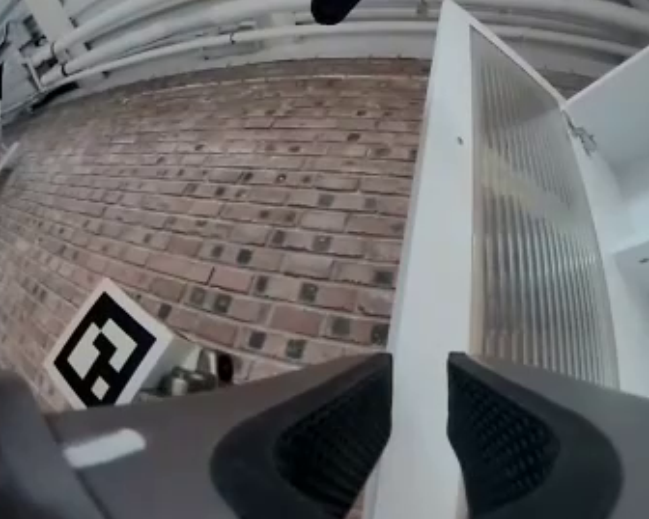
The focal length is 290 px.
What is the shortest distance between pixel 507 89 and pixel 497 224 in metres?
0.224

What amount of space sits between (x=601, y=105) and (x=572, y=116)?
0.062 meters

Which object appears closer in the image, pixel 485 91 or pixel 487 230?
pixel 487 230

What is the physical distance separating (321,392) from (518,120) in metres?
0.341

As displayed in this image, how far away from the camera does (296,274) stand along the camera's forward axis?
68.2cm

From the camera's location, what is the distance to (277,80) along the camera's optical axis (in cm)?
110.8

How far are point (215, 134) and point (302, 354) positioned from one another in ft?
2.745

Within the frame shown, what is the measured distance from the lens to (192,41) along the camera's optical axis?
1210mm

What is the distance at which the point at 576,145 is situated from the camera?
326 mm

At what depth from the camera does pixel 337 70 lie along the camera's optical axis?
1039 mm

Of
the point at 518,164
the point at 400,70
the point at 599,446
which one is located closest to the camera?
the point at 599,446

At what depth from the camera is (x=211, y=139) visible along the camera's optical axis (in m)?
1.017

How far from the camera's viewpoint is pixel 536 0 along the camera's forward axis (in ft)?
1.776

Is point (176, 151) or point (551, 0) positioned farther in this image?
point (176, 151)

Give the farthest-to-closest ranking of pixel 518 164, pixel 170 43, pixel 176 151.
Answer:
1. pixel 170 43
2. pixel 176 151
3. pixel 518 164

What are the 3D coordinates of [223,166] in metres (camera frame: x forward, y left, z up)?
(0.926, 0.331, 0.281)

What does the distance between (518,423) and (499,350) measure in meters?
0.107

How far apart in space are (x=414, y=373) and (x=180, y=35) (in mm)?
1753

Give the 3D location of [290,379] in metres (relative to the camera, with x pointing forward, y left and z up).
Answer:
(0.097, 0.012, -0.038)

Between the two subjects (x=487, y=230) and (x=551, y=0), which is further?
(x=551, y=0)

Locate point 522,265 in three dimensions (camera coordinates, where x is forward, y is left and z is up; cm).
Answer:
(18.7, -14.6, -0.9)

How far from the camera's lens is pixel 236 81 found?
1.190m

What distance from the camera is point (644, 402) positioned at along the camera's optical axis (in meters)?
0.042
